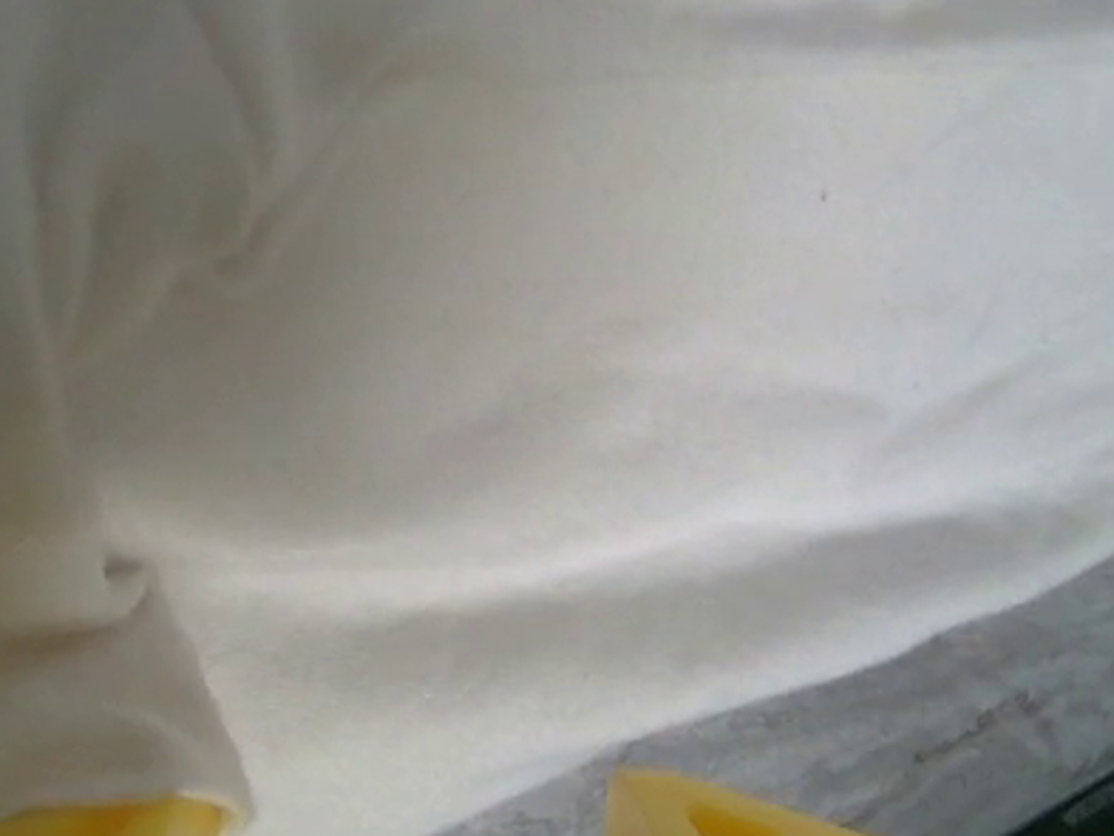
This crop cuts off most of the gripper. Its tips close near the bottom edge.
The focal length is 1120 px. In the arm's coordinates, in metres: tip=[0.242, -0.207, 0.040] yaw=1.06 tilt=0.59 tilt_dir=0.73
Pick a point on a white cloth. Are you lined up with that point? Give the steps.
White cloth: at (761, 128)
Going straight down, the gripper lands at: (257, 621)
Error right in the image ~ 0.061 m
Error up in the image ~ 0.039 m
Image right, in the arm's axes = (cos(yaw), sin(yaw)) = (cos(1.06), sin(1.06)) = (0.489, 0.872)
Image up, in the arm's axes = (-sin(yaw), cos(yaw)) = (-0.872, 0.489)
Move = error right * image right + error up * image up = 0.061 * (0.489, 0.872) + 0.039 * (-0.872, 0.489) = (-0.004, 0.072) m
Target = tip + move = (0.242, -0.207) + (-0.004, 0.072) = (0.238, -0.135) m
Distance to move = sqrt((-0.004)**2 + 0.072**2) = 0.072 m
Lined up (within 0.02 m)? 0.072 >= 0.02, so no
